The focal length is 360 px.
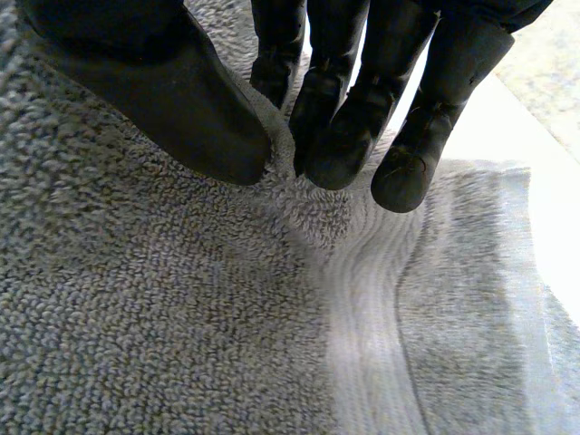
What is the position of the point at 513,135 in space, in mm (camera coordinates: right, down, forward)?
(315, -110, 493)

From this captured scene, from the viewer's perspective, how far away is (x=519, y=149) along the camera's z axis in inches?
18.50

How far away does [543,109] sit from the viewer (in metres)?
0.572

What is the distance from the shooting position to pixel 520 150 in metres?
0.467

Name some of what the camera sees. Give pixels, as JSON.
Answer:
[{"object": "towel", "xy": [180, 299]}]

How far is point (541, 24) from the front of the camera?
0.585m

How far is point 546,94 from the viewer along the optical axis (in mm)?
569

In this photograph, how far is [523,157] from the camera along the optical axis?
45.8 cm

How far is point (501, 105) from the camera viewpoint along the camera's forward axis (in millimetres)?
556

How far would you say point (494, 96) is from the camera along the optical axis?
568 mm
